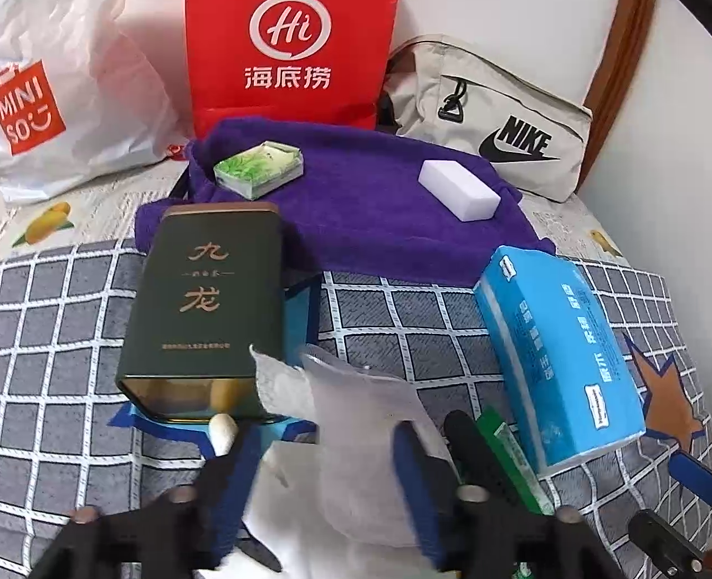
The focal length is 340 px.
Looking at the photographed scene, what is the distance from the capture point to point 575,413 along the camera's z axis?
15.3 cm

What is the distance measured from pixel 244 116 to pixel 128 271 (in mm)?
244

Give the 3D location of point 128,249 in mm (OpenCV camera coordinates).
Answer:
(-174, -38, 221)

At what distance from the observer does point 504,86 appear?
0.370m

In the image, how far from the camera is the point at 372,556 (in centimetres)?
11.2

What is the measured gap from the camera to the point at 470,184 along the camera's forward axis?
338mm

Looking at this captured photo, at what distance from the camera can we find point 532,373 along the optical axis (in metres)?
0.192

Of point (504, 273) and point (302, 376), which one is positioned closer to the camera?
point (302, 376)

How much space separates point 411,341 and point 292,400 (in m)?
0.119

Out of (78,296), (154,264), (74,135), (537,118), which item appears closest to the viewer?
(154,264)

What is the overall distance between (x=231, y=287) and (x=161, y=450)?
0.329 ft

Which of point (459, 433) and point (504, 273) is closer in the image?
point (459, 433)

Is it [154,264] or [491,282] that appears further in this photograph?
[491,282]

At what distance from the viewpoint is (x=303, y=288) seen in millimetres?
240

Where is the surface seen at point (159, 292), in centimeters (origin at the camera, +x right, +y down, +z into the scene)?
(-9.5, -0.1, 14.7)

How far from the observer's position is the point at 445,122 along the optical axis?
15.20 inches

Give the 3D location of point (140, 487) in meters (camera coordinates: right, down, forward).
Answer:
(-0.112, 0.099, 0.128)

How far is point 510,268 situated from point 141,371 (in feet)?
0.754

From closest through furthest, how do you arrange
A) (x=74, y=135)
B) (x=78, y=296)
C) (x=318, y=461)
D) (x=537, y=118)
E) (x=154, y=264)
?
(x=318, y=461)
(x=154, y=264)
(x=78, y=296)
(x=74, y=135)
(x=537, y=118)

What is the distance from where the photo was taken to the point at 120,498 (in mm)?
120

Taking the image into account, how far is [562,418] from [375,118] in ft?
1.268

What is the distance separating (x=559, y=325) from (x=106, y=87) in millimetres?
427

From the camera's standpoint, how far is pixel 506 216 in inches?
13.35
